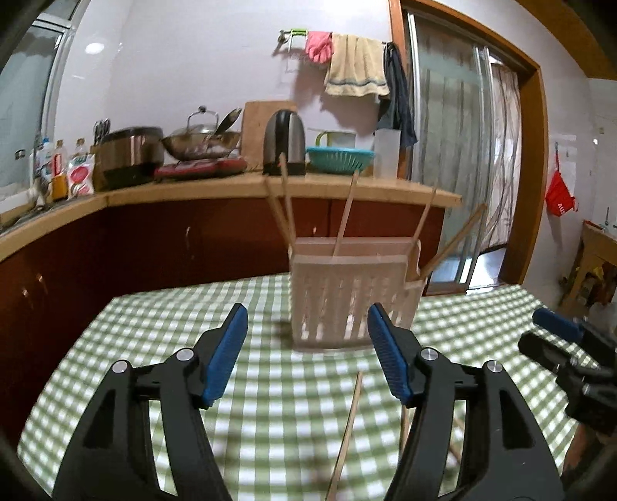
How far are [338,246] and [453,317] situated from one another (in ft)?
0.897

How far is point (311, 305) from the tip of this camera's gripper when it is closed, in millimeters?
149

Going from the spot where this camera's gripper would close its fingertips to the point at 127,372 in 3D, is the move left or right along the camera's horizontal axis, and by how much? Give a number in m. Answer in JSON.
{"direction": "left", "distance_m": 0.064}

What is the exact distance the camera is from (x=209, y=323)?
34.9 cm

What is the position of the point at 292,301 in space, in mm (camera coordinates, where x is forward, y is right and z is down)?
(278, -18, 62)

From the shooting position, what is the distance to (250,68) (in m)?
0.903

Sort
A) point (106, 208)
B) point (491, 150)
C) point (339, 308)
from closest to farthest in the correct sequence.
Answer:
point (339, 308), point (106, 208), point (491, 150)

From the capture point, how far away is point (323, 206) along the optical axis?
0.617m

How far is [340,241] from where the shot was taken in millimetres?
307

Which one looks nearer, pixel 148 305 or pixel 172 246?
pixel 148 305

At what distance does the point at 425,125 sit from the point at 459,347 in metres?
1.472

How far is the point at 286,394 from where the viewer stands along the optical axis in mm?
239

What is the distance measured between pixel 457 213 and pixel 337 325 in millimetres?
1632

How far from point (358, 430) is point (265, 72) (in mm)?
1310

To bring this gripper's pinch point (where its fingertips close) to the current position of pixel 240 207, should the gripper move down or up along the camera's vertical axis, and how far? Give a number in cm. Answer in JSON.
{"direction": "up", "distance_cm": 14.5}

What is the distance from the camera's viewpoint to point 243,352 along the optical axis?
0.978 feet

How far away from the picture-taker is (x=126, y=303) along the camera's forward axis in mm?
362

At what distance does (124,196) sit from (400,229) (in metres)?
0.842

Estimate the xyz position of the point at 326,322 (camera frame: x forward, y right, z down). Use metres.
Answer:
(0.286, 0.023, 0.091)

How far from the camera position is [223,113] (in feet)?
3.219

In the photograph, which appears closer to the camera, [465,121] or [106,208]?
[106,208]

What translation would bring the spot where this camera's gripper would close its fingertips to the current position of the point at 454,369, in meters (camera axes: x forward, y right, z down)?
(-0.064, 0.054, 0.010)

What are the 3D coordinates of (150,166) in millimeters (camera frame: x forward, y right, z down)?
(727, -607, -317)

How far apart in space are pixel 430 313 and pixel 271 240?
0.440 meters

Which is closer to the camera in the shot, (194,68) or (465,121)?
(194,68)

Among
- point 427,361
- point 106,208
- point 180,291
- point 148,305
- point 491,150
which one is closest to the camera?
point 427,361

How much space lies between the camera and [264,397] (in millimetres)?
232
